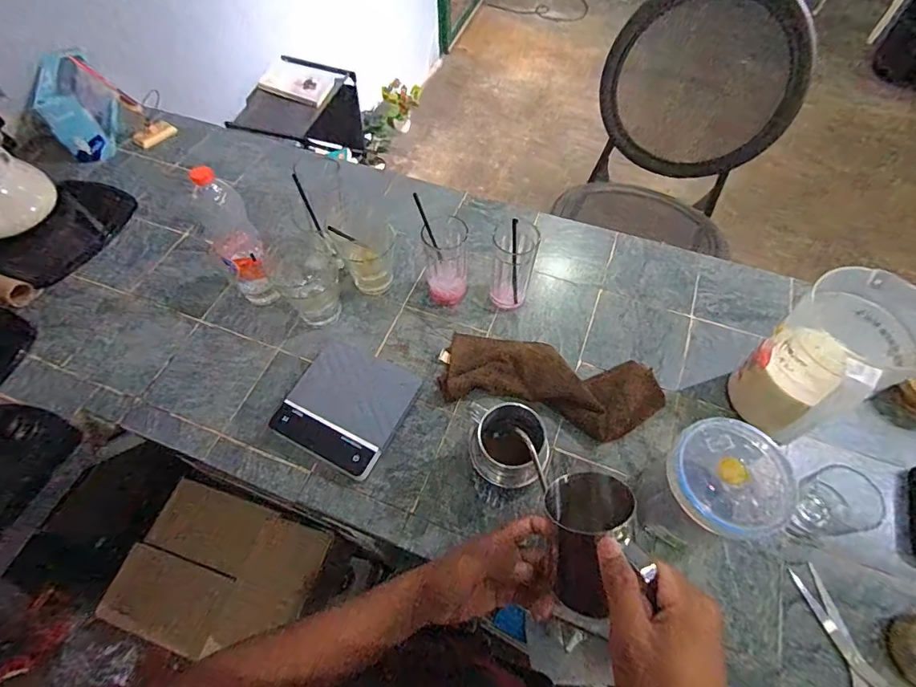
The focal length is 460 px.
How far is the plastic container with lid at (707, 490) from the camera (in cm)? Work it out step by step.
Opposite edges: (637, 487), (797, 487)
Real size ~ 18.0 cm
Apparent size = 797 - 637 = 160 px
Distance = focal length * real size / apparent size = 460 * 18.0 / 160 = 51.8 cm
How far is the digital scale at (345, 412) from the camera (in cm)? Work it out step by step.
Opposite edges: (378, 357), (318, 457)
Real size ~ 16.4 cm
Apparent size = sqrt((378 - 318)**2 + (457 - 357)**2) = 117 px
Distance = focal length * real size / apparent size = 460 * 16.4 / 117 = 64.5 cm
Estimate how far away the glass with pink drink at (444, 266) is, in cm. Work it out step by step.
Opposite edges: (444, 215), (444, 306)
Real size ~ 13.8 cm
Apparent size = 306 - 215 = 91 px
Distance = focal length * real size / apparent size = 460 * 13.8 / 91 = 69.8 cm
